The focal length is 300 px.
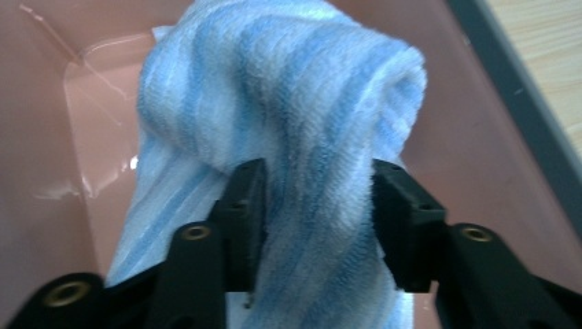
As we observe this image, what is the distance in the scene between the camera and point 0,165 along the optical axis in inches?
4.38

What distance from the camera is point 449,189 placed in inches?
6.11

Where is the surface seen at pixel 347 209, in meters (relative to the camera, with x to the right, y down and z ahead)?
(0.016, 0.012, 0.082)

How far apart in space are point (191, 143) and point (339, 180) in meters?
0.06

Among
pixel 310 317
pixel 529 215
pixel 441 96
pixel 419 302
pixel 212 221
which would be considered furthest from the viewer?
pixel 419 302

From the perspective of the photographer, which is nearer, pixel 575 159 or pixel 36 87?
pixel 575 159

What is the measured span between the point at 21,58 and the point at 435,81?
0.649 feet

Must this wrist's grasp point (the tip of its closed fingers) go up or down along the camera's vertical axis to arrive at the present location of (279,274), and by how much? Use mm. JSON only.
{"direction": "down", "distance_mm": 27}

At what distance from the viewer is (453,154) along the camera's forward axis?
14.6 centimetres

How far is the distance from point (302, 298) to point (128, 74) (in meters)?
0.16

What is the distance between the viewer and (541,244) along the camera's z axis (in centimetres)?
11.8

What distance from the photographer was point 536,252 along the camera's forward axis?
0.12 meters

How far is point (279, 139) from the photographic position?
93mm

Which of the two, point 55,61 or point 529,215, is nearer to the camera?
point 529,215

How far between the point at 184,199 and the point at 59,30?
120 millimetres

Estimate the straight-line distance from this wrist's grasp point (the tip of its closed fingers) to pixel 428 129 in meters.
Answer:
0.08

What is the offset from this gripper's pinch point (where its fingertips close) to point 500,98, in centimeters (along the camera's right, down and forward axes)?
(7.4, -3.4, 0.5)

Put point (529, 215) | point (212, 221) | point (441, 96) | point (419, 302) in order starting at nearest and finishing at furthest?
point (212, 221) → point (529, 215) → point (441, 96) → point (419, 302)

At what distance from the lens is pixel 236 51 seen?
0.334 feet

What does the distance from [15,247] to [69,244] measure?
0.03 meters

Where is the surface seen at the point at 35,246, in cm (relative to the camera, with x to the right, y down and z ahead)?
(-10.0, 3.2, 11.5)

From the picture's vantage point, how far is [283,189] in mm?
95

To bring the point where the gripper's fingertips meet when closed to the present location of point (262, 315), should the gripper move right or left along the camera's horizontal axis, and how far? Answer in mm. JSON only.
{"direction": "left", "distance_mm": 19}

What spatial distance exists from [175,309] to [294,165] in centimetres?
5.2

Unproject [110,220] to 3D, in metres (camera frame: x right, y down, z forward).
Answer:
(-0.094, 0.029, 0.154)

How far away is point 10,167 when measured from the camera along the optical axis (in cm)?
11.5

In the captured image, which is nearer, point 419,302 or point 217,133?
point 217,133
